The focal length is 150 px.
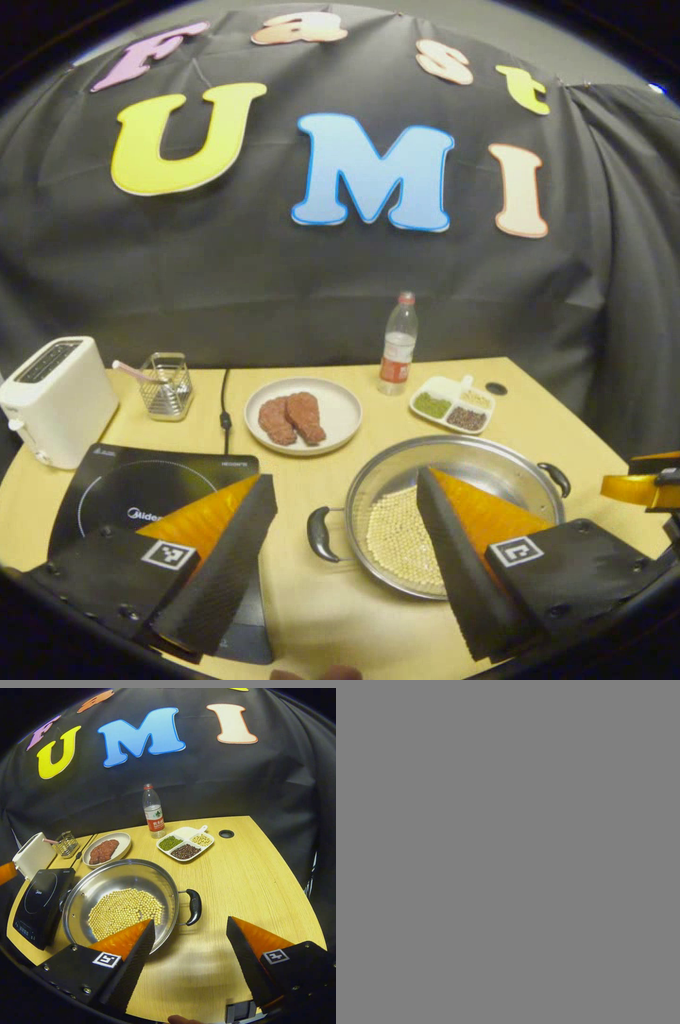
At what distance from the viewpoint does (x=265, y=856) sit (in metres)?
0.366

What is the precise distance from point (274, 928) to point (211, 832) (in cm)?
41.6

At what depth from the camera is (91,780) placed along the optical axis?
54.0 centimetres

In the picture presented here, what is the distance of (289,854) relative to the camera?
0.543m

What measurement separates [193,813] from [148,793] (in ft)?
0.773

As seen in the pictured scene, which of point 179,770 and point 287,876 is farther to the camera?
point 179,770

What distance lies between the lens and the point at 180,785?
540 millimetres

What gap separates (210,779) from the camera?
0.501 m

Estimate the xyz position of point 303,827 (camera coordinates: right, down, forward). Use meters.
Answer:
(0.590, -0.151, 0.451)

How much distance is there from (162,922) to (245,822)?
0.516 metres

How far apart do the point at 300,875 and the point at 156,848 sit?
0.732m

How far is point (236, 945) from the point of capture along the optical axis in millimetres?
99

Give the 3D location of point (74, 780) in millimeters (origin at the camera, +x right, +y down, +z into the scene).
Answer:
(-467, -406, 525)

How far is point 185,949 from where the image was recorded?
22.4cm

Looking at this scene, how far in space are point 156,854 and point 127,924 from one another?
10.69 inches

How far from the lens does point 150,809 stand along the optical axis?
495 mm

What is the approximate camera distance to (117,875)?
38.0 cm

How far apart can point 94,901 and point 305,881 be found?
94.2 cm

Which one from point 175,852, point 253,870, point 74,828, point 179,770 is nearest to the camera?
point 253,870

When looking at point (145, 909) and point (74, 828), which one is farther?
point (74, 828)

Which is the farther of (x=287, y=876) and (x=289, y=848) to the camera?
(x=289, y=848)

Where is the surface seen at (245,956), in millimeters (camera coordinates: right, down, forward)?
(53, 83, 74)

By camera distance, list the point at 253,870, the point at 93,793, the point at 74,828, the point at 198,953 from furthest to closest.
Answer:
1. the point at 74,828
2. the point at 93,793
3. the point at 253,870
4. the point at 198,953
